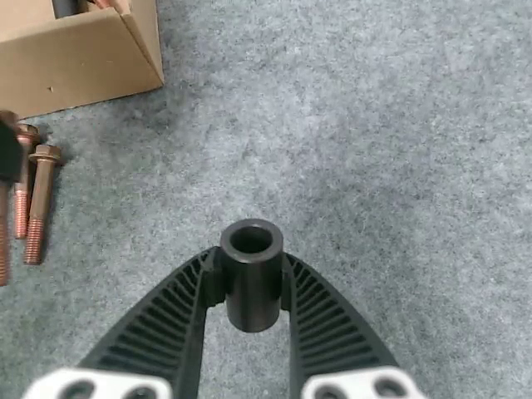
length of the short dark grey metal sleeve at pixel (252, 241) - 0.039 meters
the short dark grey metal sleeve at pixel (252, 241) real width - 0.018 meters
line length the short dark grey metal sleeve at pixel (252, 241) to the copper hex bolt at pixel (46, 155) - 0.178 meters
